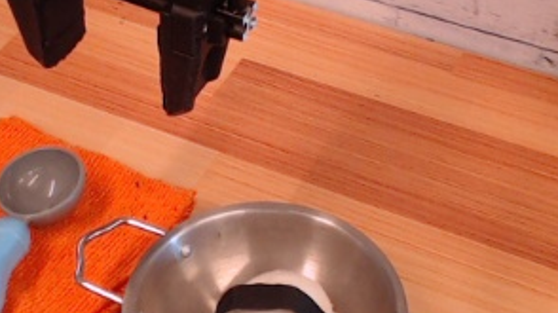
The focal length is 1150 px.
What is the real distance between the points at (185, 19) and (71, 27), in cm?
7.6
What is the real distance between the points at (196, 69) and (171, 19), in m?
0.02
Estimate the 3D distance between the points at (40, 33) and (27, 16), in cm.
0.8
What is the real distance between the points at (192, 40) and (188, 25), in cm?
0.6
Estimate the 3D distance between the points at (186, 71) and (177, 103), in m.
0.02
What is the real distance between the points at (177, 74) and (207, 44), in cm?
1.7
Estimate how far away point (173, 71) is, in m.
0.39
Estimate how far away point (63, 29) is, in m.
0.42
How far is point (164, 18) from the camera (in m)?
0.37
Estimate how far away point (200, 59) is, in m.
0.38
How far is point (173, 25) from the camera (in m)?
0.37
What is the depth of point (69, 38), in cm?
43.0
